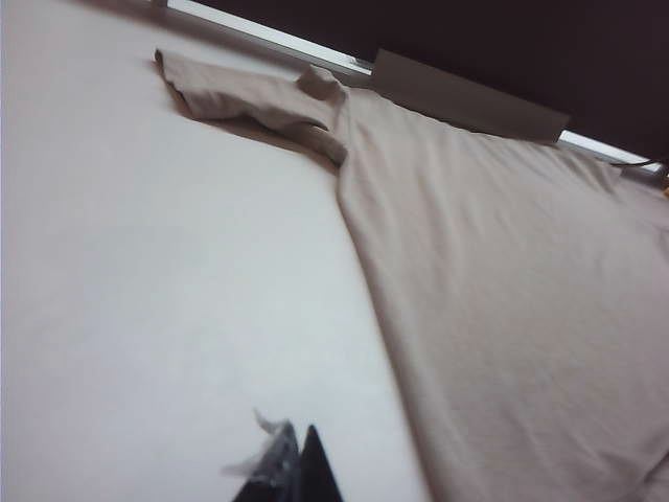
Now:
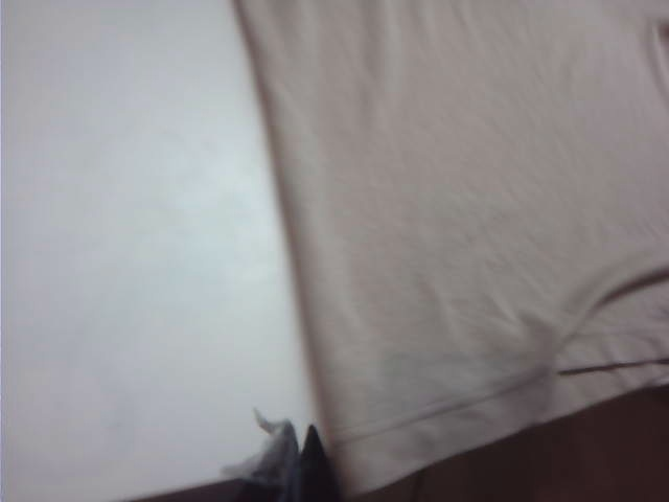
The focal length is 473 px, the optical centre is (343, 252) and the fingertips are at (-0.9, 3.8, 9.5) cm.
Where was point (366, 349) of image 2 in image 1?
[468, 460]
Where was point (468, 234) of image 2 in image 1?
[540, 381]
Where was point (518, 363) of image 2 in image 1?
[608, 493]
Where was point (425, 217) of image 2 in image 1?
[501, 362]
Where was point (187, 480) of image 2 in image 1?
out of view
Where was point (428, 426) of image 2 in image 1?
out of view
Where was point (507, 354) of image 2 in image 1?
[595, 484]
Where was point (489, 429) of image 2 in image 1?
out of view
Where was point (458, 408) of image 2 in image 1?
out of view
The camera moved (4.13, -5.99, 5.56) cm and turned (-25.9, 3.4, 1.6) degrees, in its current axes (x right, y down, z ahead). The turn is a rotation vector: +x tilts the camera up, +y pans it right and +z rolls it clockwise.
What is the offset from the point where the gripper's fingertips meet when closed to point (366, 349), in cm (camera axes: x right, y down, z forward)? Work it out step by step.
Same point in image 1: (468, 460)
Lens distortion: small
With the camera's turn undone = (468, 460) rotated by (25.9, -3.4, -1.6) degrees = (431, 230)
Disparity in y = 230 - 349 = -119 px
Pixels from centre = 230 - 252 = -22 px
Depth = (focal length * move down - pixels from centre * move ahead) / disparity = (473 * (-5.99) - (-22) * 5.56) / (-119) = (-2833.27 - (-122.32)) / (-119) = -2710.95 / (-119) = 22.8 cm
Right of the camera = (x - centre x) * depth / focal length = (366 - 343) * 22.8 / 473 = 1.1 cm
Down from the camera = (y - centre y) * depth / focal length = (349 - 252) * 22.8 / 473 = 4.7 cm
Offset = (right, down, depth) - fingertips = (1.1, 4.7, 22.8) - (-0.9, 3.8, 9.5) = (2.0, 0.9, 13.3) cm
Between the fingers? no
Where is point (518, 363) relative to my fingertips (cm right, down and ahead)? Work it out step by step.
Same point in image 1: (608, 493)
Lens distortion: small
With the camera's turn undone = (608, 493) rotated by (25.9, -3.4, -1.6) degrees = (550, 252)
Disparity in y = 252 - 363 = -111 px
Pixels from centre = 252 - 252 = 0 px
Depth = (focal length * move down - pixels from centre * move ahead) / disparity = (473 * (-5.99) - 0 * 5.56) / (-111) = (-2833.27 - 0) / (-111) = -2833.27 / (-111) = 25.5 cm
Right of the camera = (x - centre x) * depth / focal length = (518 - 343) * 25.5 / 473 = 9.4 cm
Down from the camera = (y - centre y) * depth / focal length = (363 - 252) * 25.5 / 473 = 6.0 cm
Offset = (right, down, depth) - fingertips = (9.4, 6.0, 25.5) - (-0.9, 3.8, 9.5) = (10.3, 2.2, 16.0) cm
Between the fingers? no
